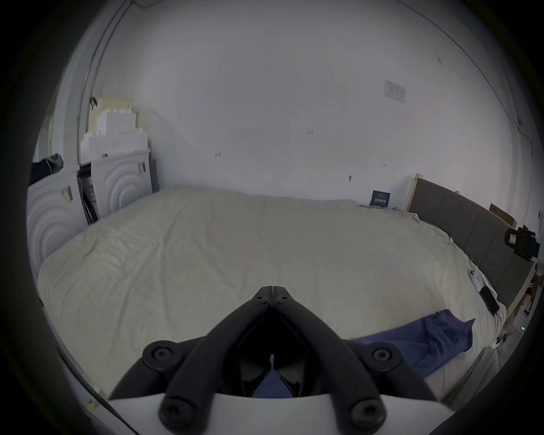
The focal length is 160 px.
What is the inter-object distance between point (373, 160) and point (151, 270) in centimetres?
140.4

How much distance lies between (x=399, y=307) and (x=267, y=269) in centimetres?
39.1

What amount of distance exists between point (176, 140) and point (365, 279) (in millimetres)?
1474

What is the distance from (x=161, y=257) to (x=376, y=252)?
74.6cm

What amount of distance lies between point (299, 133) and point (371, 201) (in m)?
0.77

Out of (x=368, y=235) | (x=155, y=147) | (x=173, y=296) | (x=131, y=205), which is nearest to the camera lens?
(x=173, y=296)

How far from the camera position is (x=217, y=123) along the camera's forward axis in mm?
992

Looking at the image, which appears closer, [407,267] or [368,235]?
[407,267]

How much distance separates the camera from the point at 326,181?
110.4 centimetres

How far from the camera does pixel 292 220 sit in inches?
28.75

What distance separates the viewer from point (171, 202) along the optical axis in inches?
32.58

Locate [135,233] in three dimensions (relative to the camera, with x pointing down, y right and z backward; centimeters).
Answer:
(6.4, -55.4, -49.3)

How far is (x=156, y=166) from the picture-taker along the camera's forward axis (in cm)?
114.9

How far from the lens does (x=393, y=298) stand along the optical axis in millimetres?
329

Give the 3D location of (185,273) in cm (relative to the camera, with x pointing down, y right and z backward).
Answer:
(15.0, -23.3, -37.4)

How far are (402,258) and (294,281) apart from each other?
0.46 meters

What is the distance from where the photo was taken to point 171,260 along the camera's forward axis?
1.343ft

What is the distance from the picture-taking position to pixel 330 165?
1.06 meters

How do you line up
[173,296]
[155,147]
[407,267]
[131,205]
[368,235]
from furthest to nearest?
[155,147]
[131,205]
[368,235]
[407,267]
[173,296]

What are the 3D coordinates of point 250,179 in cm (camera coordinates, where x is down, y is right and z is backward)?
(-28.2, -16.2, -114.4)

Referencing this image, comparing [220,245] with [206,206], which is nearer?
[220,245]

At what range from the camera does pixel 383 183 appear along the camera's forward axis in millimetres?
1060
